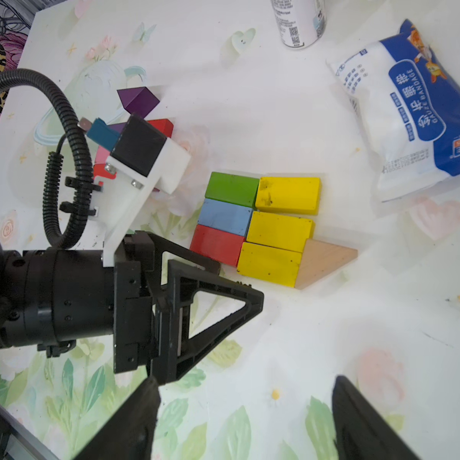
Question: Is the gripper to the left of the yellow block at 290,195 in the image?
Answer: Yes.

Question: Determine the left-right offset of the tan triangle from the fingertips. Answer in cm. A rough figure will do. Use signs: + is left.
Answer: -7

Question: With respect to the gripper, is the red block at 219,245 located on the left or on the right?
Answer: left

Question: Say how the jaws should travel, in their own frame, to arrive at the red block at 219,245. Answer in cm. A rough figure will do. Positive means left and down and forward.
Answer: (3, 4, 18)

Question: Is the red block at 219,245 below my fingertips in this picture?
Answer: No.

